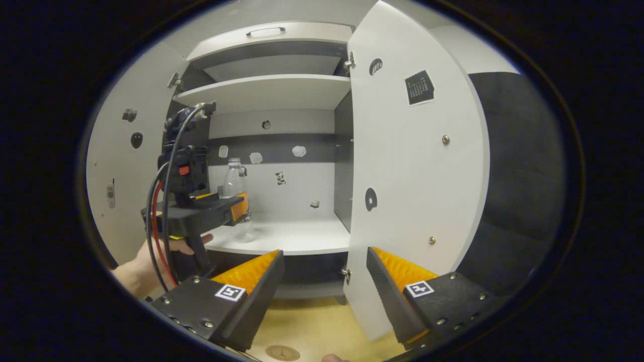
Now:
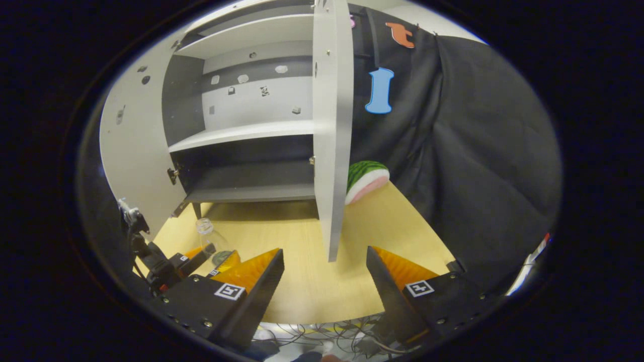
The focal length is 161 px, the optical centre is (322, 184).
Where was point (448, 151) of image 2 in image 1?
hidden
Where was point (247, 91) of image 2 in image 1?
[261, 176]
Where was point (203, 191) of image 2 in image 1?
hidden
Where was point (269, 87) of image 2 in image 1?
[286, 174]
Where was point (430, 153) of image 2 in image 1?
hidden
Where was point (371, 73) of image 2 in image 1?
hidden
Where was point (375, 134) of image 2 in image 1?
hidden
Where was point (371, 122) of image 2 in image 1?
hidden
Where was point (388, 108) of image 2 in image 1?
hidden
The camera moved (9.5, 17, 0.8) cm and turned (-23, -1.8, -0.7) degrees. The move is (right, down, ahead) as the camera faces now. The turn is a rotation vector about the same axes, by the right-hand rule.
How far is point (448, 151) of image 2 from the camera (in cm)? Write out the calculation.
Match in image 1: hidden, so can't triangulate
Depth by eye ≈ 63.1 cm
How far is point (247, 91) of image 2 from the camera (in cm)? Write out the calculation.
Match in image 1: (261, 176)
Lens distortion: too large to triangulate
Depth by eye ≈ 47.7 cm
